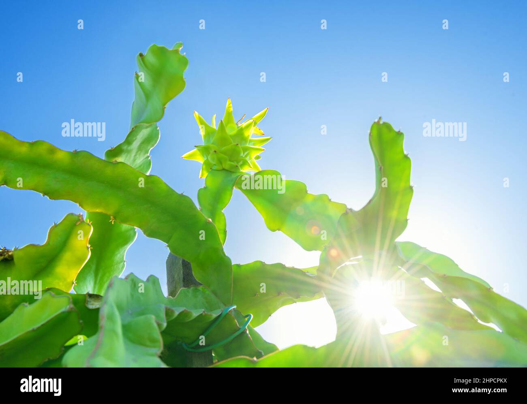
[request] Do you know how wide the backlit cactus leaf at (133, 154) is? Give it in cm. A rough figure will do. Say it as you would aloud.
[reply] Six centimetres.
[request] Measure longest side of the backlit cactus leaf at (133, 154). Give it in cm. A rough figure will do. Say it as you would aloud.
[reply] Thirty-five centimetres.
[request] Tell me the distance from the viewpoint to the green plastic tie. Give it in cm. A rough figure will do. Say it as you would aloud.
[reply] Sixty-seven centimetres.
